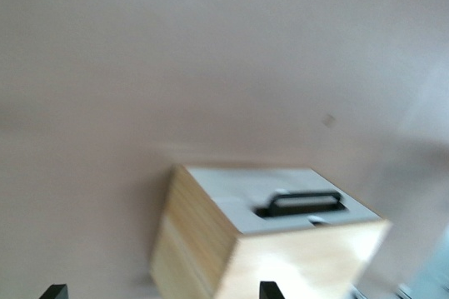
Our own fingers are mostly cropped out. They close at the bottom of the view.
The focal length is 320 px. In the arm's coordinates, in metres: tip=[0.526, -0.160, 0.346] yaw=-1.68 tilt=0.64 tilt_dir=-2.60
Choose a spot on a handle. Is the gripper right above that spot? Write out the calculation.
Handle: at (301, 203)
Where the gripper would land: (69, 83)
Gap right in the picture ≈ 0.301 m
Gap up in the picture ≈ -0.195 m
Picture right, in the arm's axes = (cos(yaw), sin(yaw)) = (cos(-1.68), sin(-1.68)) = (-0.109, -0.994)
Picture up, in the arm's axes = (-sin(yaw), cos(yaw)) = (0.994, -0.109)
Move = gap right × picture right + gap up × picture up = 0.301 × (-0.109, -0.994) + (-0.195) × (0.994, -0.109) = (-0.227, -0.278) m
Goal = tip + move = (0.526, -0.160) + (-0.227, -0.278) = (0.299, -0.438) m
Length of the move = √((-0.227)² + (-0.278)²) = 0.359 m
Lined up (within 0.02 m)? 0.359 ≥ 0.02, so no
